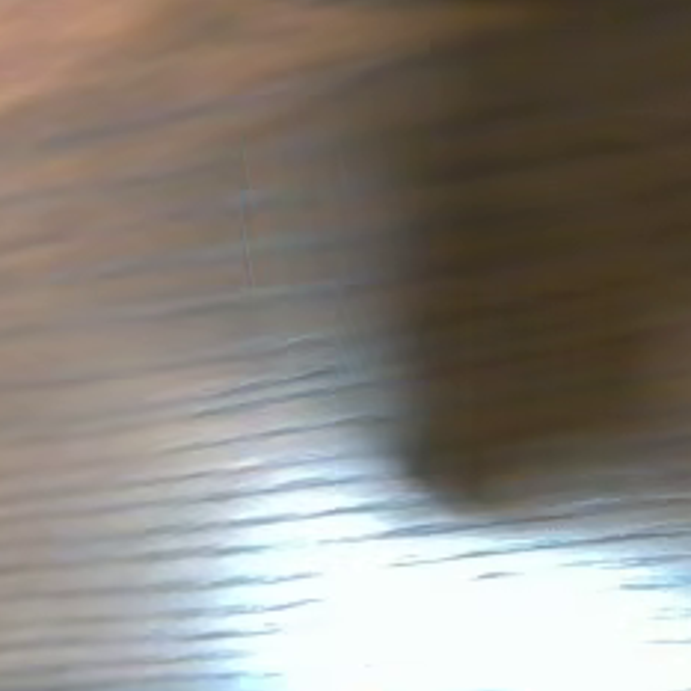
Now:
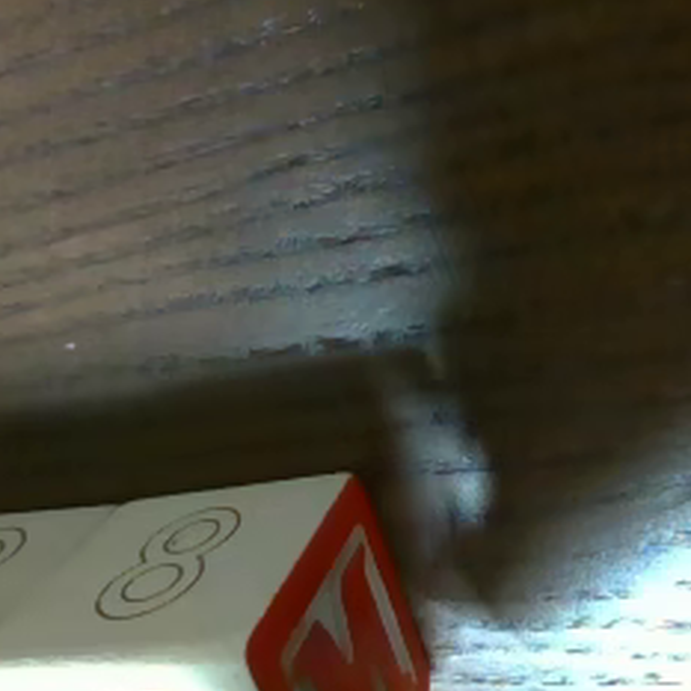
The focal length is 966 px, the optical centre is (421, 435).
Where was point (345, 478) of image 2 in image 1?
out of view
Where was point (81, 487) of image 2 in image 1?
out of view
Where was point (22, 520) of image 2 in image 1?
out of view
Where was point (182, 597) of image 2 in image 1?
out of view
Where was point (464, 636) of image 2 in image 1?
out of view
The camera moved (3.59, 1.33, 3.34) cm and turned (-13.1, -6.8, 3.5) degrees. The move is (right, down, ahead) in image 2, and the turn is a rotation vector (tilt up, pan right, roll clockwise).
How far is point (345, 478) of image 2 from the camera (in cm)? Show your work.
Same point in image 1: out of view, so can't triangulate
Depth by eye: about 10.1 cm
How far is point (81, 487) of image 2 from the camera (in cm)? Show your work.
Same point in image 1: out of view, so can't triangulate
Depth by eye: about 11.3 cm
